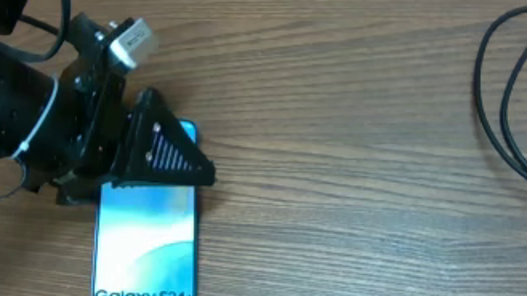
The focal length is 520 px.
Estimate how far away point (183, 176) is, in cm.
34.7
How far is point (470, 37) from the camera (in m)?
0.43
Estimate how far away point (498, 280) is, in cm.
36.4
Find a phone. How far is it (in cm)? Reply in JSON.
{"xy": [144, 239], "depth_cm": 39.4}
